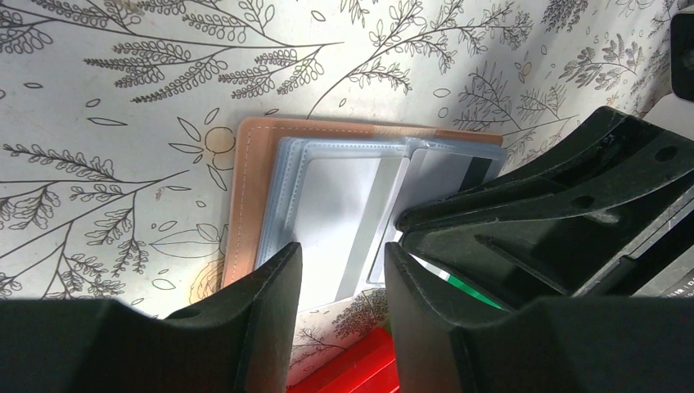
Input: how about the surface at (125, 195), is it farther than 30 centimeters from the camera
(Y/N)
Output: N.
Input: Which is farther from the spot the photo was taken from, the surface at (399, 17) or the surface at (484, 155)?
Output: surface at (484, 155)
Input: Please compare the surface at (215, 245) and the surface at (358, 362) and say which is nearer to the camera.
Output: surface at (215, 245)
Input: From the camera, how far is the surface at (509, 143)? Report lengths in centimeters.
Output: 22.6
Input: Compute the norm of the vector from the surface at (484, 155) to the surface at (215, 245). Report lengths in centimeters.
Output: 14.2
